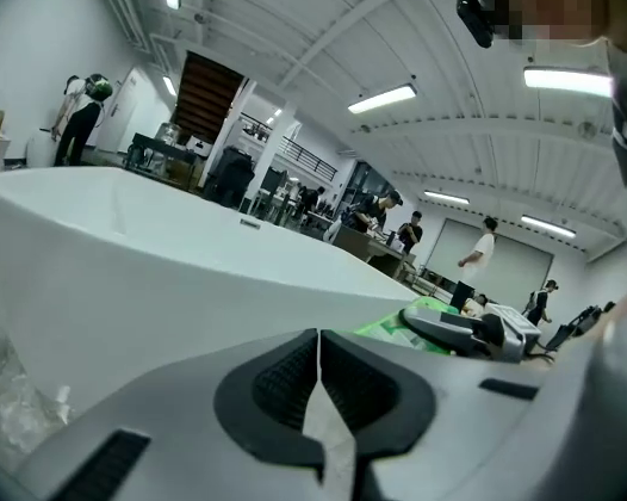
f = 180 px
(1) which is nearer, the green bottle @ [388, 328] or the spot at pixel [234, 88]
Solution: green bottle @ [388, 328]
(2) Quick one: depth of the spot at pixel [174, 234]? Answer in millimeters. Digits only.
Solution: 308
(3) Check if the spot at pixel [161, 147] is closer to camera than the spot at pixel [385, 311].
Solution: No.
